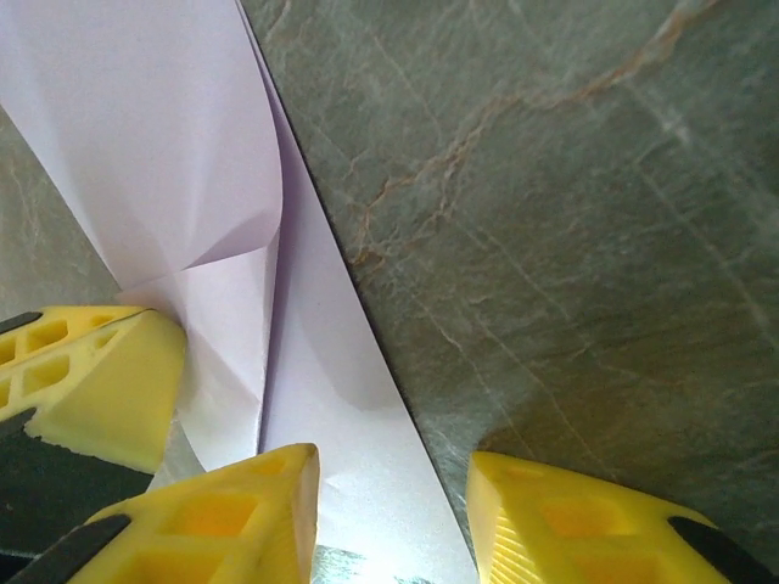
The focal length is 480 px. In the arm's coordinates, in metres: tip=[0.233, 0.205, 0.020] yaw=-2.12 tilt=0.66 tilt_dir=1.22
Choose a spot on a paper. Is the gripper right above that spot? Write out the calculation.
Paper: pixel (329, 402)
Going straight down, the gripper lands at: (413, 447)
Error right in the picture: about -0.023 m
Error up in the picture: about 0.000 m
Picture right, in the arm's axes = (cos(yaw), sin(yaw)) = (cos(-2.12), sin(-2.12)) = (-0.522, -0.853)
Picture up, in the arm's axes = (-sin(yaw), cos(yaw)) = (0.853, -0.522)
Move = error right * picture right + error up * picture up = -0.023 * (-0.522, -0.853) + 0.000 * (0.853, -0.522) = (0.012, 0.020) m
Target = tip + move = (0.233, 0.205) + (0.012, 0.020) = (0.245, 0.225) m
Length of the move = sqrt(0.012^2 + 0.020^2) = 0.023 m
Lined up (within 0.02 m)? 0.023 >= 0.02, so no
